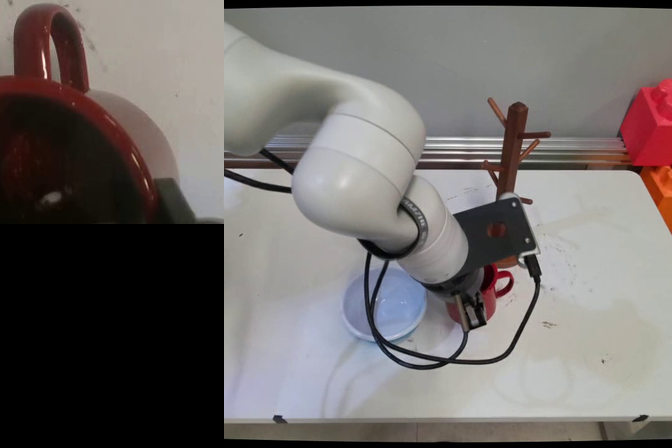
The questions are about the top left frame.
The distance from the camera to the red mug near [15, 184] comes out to 23 centimeters.
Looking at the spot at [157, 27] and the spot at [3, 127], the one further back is the spot at [157, 27].
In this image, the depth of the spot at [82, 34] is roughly 31 centimeters.
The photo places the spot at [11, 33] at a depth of 32 centimeters.
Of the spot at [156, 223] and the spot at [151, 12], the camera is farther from the spot at [151, 12].
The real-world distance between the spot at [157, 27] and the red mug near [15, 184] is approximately 12 centimeters.
